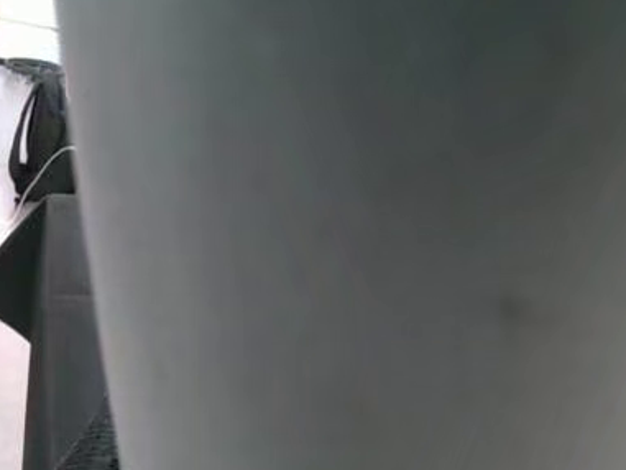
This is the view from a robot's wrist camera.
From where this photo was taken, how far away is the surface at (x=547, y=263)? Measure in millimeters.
51 millimeters
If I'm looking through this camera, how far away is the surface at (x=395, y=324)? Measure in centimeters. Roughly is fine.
5 centimeters
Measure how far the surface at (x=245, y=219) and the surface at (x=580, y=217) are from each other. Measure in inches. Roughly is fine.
1 inch
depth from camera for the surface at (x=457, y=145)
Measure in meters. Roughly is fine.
0.05 meters
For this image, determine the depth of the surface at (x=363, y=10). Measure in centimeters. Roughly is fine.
5 centimeters
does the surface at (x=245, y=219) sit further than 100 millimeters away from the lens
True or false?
false
